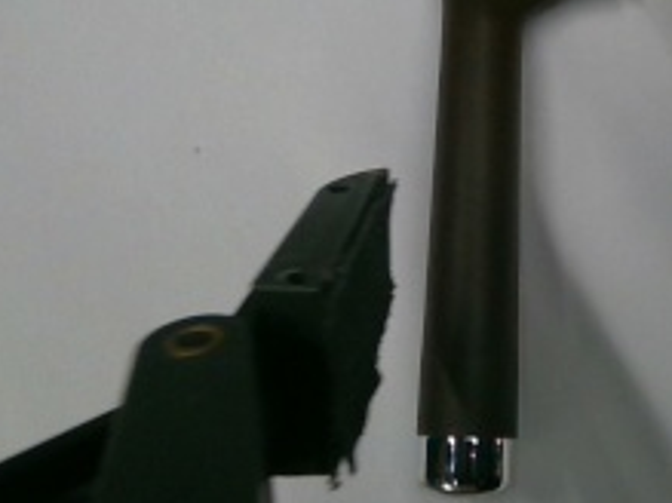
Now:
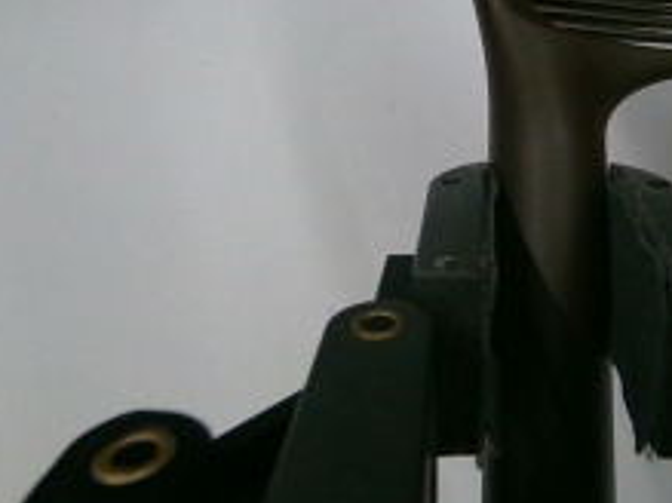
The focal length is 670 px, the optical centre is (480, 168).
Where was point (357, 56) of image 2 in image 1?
out of view
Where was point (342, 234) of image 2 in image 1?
[201, 61]
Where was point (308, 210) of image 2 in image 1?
[157, 37]
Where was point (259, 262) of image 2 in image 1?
[101, 108]
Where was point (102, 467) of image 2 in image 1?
on the gripper
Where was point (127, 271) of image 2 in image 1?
out of view
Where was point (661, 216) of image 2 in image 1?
on the gripper
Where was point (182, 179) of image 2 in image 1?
out of view
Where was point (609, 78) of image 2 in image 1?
on the gripper
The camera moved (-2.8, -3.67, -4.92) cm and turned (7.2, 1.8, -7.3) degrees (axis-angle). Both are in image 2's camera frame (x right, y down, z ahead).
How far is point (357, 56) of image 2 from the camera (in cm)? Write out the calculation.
Same point in image 1: out of view, so can't triangulate
Depth by eye ≈ 24.6 cm
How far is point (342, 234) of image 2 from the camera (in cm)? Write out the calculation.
Same point in image 1: (201, 61)
Lens distortion: small
With the camera's turn undone = (201, 61) rotated by (-7.2, -1.8, 7.3) degrees = (191, 109)
Disparity in x = 191 - 342 = -151 px
Pixels from centre = 191 - 480 = -289 px
Depth = (focal length · move right - pixels from centre · move ahead) / disparity = (670 · (-2.8) - (-289) · (-4.92)) / (-151) = (-1876 - 1421.88) / (-151) = -3297.88 / (-151) = 21.8 cm
